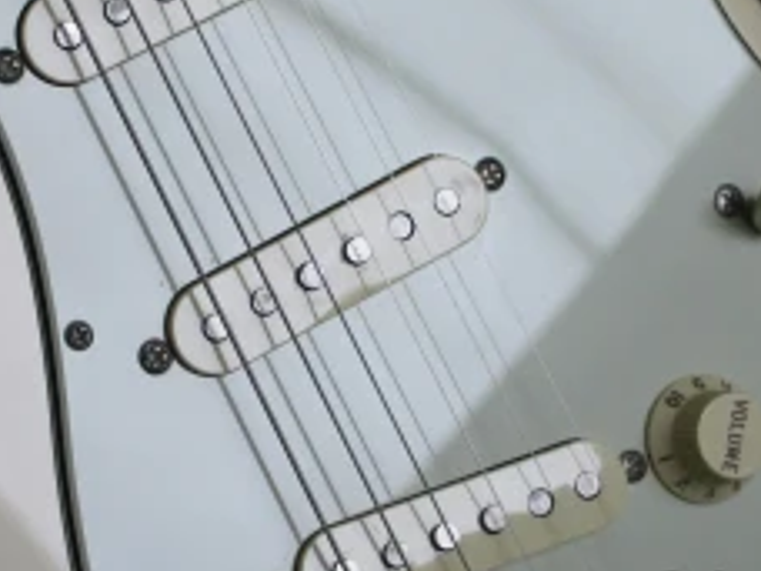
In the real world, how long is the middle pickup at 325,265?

6.9cm

